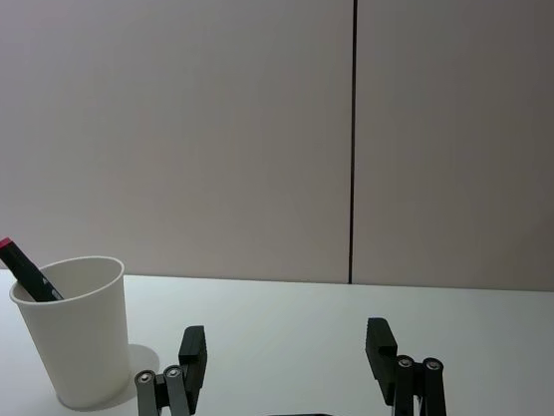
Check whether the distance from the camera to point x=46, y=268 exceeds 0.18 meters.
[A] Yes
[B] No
[A]
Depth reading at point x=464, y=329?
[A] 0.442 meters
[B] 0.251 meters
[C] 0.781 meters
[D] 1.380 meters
[A]
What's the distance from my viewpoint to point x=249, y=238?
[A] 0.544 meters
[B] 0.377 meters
[A]
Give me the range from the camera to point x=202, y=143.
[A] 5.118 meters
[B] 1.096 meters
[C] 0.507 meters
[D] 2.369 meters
[C]
